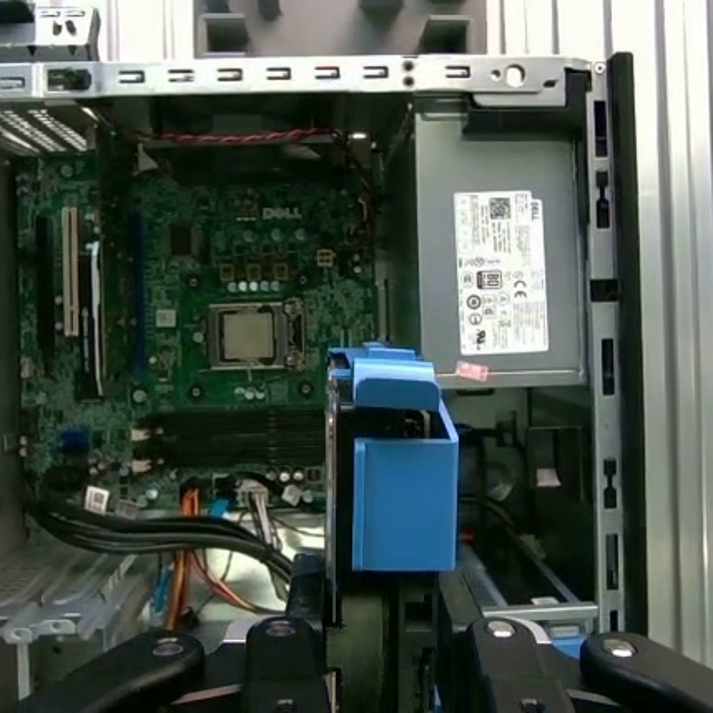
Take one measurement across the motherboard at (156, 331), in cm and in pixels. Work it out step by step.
Physical size ≈ 24.2 cm
Opposite edges: (21, 333), (376, 329)
Apparent size = √((376 - 21)² + (333 - 329)²) = 355 px
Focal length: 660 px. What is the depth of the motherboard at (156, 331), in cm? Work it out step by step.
Depth = focal length × physical size / apparent size = 660 × 24.2 / 355 = 45.0 cm
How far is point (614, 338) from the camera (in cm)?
30.6
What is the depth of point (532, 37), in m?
0.48
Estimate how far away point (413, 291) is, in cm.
33.4
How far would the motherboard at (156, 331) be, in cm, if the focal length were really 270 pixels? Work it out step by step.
Depth = focal length × physical size / apparent size = 270 × 24.2 / 355 = 18.4 cm
